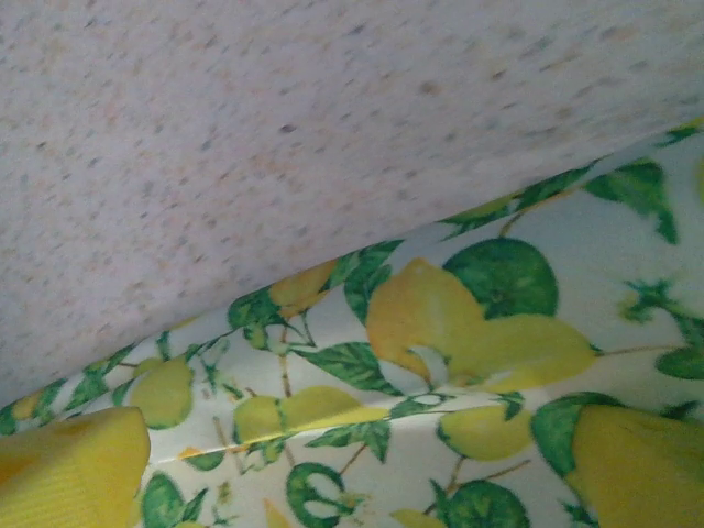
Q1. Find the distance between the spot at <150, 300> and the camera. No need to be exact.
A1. The camera sees the spot at <150, 300> at a depth of 15 cm.

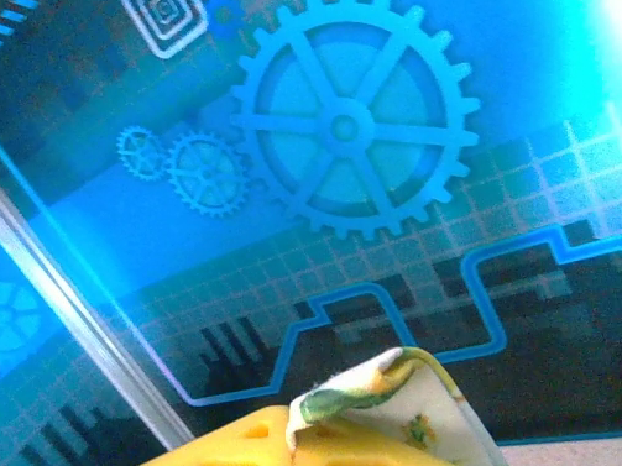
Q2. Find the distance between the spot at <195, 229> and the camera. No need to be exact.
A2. The camera sees the spot at <195, 229> at a depth of 71 cm.

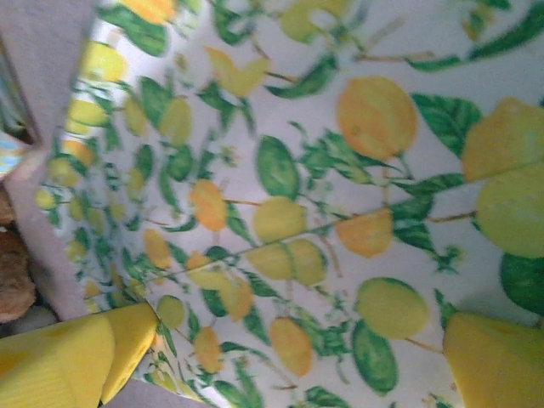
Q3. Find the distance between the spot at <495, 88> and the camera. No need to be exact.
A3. The camera sees the spot at <495, 88> at a depth of 8 cm.

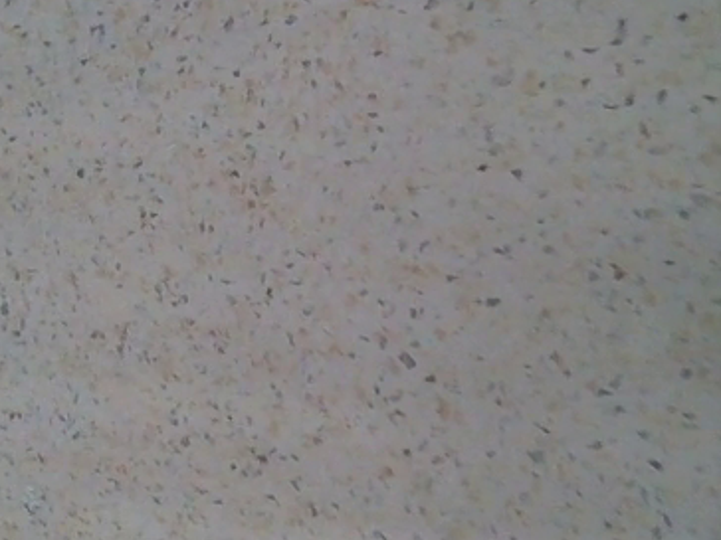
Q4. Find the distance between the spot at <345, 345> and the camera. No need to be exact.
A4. The camera sees the spot at <345, 345> at a depth of 21 cm.

